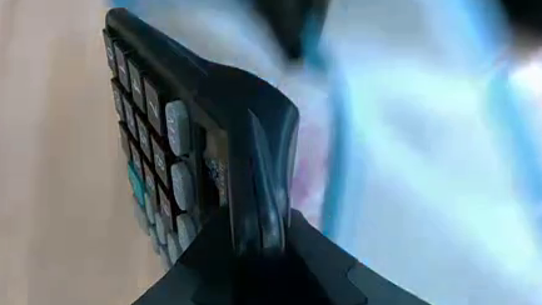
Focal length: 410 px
Input: Guess how far the dark calculator located at (x=190, y=125) is from the lens.
Output: Approx. 0.110 m
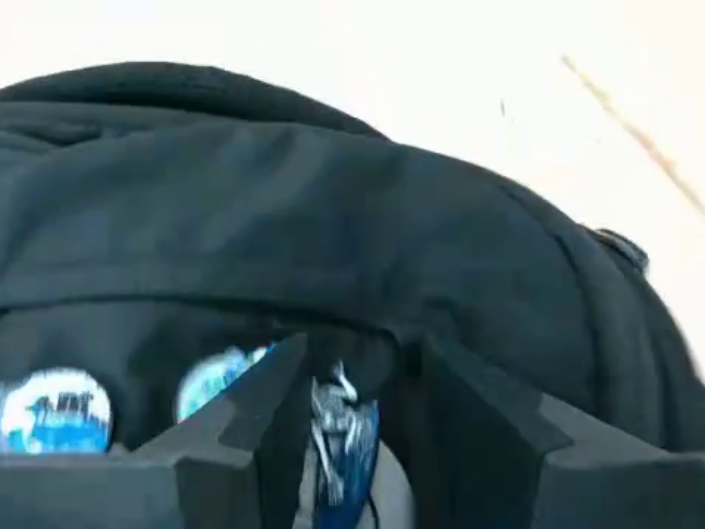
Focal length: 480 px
Input: Guess how far the blue-white tag located at (x=341, y=426) is from the lens.
Output: Approx. 0.107 m
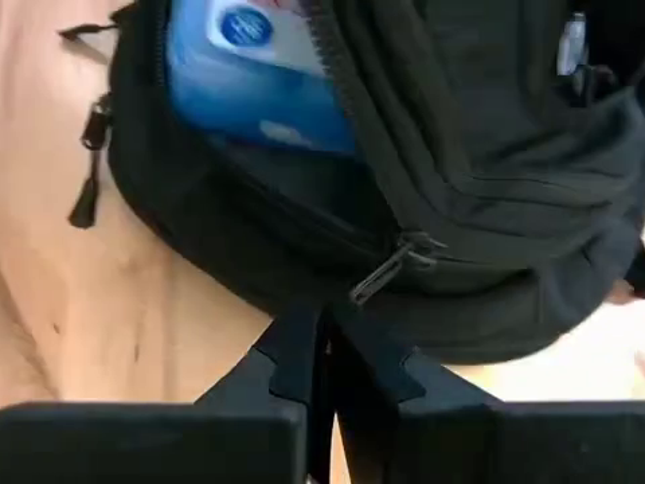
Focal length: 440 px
Input: Guess how far the spot at pixel (x=121, y=249) is from the lens.
Output: Approx. 0.232 m
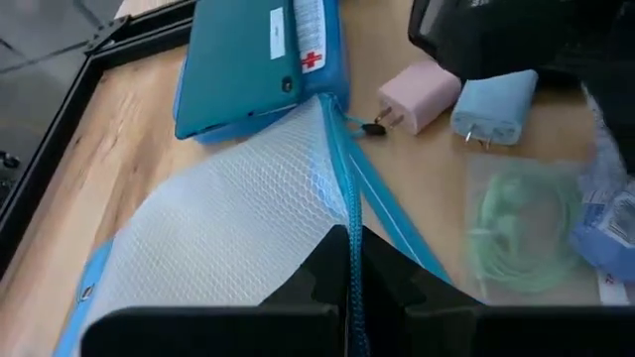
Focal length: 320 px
Input: Guess how far the light blue plug located at (x=497, y=104) is from the lens.
Output: Approx. 0.203 m
